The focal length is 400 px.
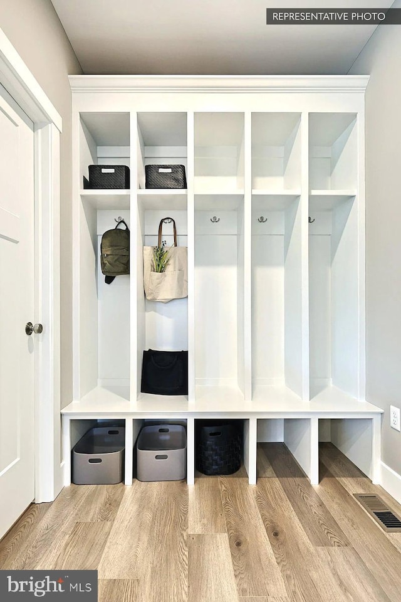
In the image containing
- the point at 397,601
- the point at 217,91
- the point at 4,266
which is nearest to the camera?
the point at 397,601

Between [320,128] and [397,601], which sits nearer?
[397,601]

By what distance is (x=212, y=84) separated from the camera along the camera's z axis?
2.54 metres

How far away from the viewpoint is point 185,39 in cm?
249

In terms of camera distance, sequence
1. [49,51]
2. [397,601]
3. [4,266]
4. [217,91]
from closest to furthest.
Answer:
[397,601]
[4,266]
[49,51]
[217,91]

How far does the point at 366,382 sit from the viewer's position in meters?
2.55

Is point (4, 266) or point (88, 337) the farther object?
point (88, 337)

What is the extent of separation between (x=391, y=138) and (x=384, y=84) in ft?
1.18

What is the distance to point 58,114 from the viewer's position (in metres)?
2.26

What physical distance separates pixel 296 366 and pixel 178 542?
1360mm

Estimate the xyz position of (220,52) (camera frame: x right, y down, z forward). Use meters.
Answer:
(0.13, -1.64, 2.62)

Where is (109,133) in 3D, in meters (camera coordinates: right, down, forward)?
(-0.65, -1.19, 2.85)

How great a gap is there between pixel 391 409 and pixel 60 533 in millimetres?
1817

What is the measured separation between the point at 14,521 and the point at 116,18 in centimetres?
273

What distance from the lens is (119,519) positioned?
1977mm

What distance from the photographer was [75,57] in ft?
8.70

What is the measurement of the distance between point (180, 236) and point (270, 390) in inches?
51.8

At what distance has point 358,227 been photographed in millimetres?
2590

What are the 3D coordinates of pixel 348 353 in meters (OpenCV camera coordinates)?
(1.01, 0.36, 2.73)

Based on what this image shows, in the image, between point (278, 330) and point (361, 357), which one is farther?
point (278, 330)

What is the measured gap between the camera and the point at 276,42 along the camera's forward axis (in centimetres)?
252

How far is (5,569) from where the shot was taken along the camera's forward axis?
157 centimetres

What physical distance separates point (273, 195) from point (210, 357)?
4.18 ft
